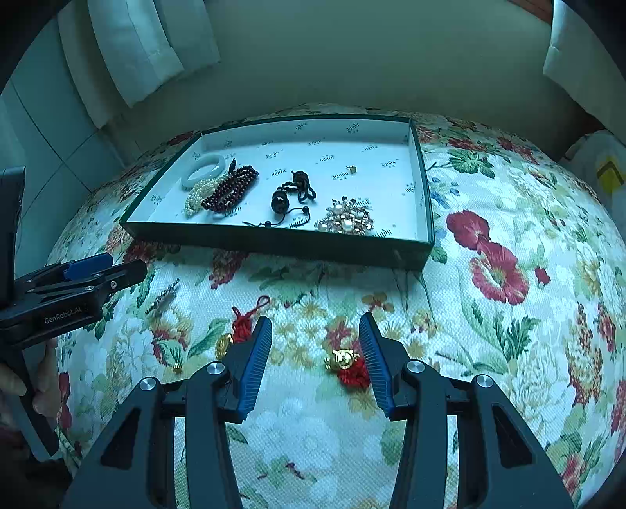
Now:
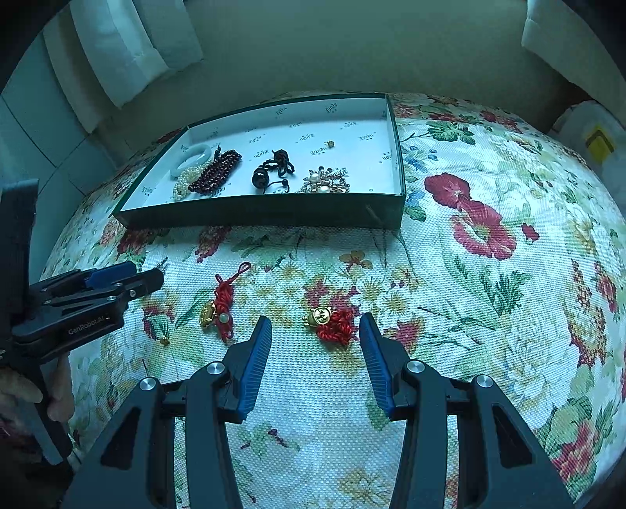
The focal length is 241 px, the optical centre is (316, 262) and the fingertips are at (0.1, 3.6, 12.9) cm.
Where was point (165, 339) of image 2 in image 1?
[177, 367]
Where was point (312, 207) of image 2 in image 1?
[338, 245]
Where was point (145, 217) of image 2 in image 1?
[154, 231]
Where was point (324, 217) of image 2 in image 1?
[347, 254]
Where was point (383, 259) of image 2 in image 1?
[404, 302]
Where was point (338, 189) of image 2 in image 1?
[362, 224]
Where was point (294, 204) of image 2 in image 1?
[317, 240]
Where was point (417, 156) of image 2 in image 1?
[439, 189]
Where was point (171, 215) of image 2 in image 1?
[183, 232]
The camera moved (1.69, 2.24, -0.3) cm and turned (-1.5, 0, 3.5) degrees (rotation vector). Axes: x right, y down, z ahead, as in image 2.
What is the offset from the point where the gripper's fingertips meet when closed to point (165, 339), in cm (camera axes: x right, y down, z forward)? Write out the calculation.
Match in image 1: (177, 367)
Lens distortion: too large to triangulate
Depth ~ 15.1 cm
Right of the camera ~ -11.5 cm
Down from the camera ~ 5.9 cm
Offset = (right, down, depth) - fingertips = (-11.5, 5.9, 15.1) - (0.1, 3.6, 12.9) = (-11.6, 2.3, 2.2) cm
If I closed now, would that point be between the fingertips? no
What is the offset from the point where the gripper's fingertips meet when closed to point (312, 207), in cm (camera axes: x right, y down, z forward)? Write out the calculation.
Match in image 1: (338, 245)
Lens distortion: small
Without the rotation = (338, 245) rotated by (1.5, 0, -3.5) degrees = (337, 237)
Shift in y = 237 - 207 = 30 px
Pixels from centre = 237 - 262 = -25 px
Depth = (focal length * move down - pixels from centre * move ahead) / shift = (241 * 2.24 - (-25) * (-0.3)) / 30 = (539.84 - 7.5) / 30 = 532.34 / 30 = 17.7 cm
Right of the camera = (x - centre x) * depth / focal length = (312 - 316) * 17.7 / 241 = -0.3 cm
Down from the camera = (y - centre y) * depth / focal length = (207 - 262) * 17.7 / 241 = -4.0 cm
Offset = (right, down, depth) - fingertips = (-0.3, -4.0, 17.7) - (0.1, 3.6, 12.9) = (-0.4, -7.6, 4.8) cm
If I closed now, would that point be between the fingertips? no
